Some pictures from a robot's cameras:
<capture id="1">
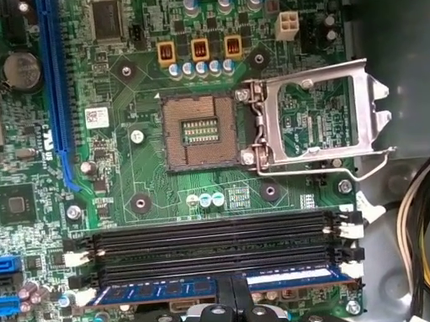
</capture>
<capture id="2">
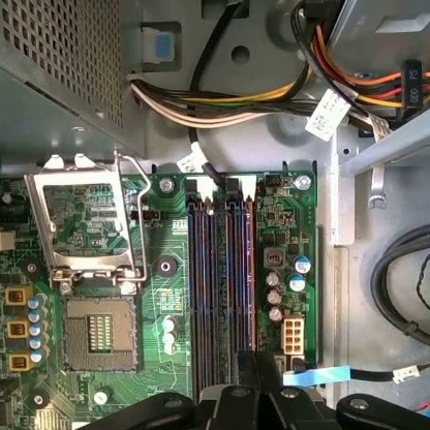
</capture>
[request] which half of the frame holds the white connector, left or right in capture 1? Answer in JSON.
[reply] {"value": "right"}
